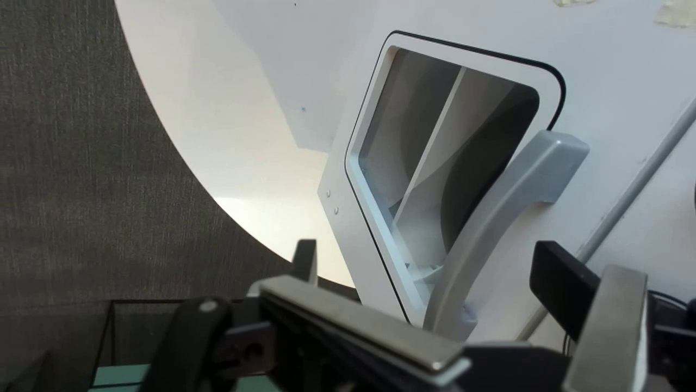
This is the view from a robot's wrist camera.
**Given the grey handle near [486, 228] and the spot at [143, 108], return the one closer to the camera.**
That would be the grey handle near [486, 228].

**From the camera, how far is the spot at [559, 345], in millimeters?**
It's roughly 162 mm from the lens.

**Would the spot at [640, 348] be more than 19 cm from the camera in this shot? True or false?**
False

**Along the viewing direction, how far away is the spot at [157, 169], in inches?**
About 48.5 in from the camera.

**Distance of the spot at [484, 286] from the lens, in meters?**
The depth is 0.204 m.

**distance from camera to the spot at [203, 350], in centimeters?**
The camera is 9.4 cm from the spot at [203, 350].

